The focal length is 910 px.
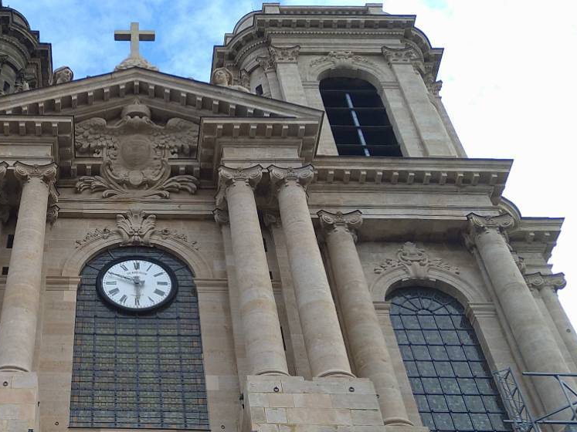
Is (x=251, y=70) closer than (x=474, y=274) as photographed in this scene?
No

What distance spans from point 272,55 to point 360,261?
1129 cm

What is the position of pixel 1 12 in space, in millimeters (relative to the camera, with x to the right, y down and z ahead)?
(-10568, -7488, 33292)

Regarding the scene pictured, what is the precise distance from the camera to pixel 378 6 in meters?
35.4

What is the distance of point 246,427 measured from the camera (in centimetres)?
1702

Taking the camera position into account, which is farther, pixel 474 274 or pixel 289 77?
pixel 289 77

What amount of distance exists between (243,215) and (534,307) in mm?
7196

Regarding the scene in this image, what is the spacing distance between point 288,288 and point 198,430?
175 inches

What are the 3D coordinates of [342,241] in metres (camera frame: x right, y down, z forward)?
(1.34, 0.62, 22.59)

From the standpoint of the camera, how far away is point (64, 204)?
74.5 ft

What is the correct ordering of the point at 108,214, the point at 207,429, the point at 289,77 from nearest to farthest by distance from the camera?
the point at 207,429, the point at 108,214, the point at 289,77

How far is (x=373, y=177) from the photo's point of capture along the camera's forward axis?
2441cm

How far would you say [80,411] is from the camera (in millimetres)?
18363

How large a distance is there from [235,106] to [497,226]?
7469 millimetres

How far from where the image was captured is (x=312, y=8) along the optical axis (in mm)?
34505

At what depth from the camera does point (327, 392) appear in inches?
665

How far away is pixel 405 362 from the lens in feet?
69.1

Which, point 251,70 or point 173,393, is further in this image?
point 251,70

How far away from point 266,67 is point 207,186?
903 centimetres

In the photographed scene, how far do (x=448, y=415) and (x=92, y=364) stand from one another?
7822 mm

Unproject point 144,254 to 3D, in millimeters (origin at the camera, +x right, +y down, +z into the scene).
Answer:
(-3511, 953, 22211)

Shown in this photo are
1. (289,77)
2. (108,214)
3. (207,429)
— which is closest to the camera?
(207,429)

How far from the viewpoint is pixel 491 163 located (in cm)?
2472
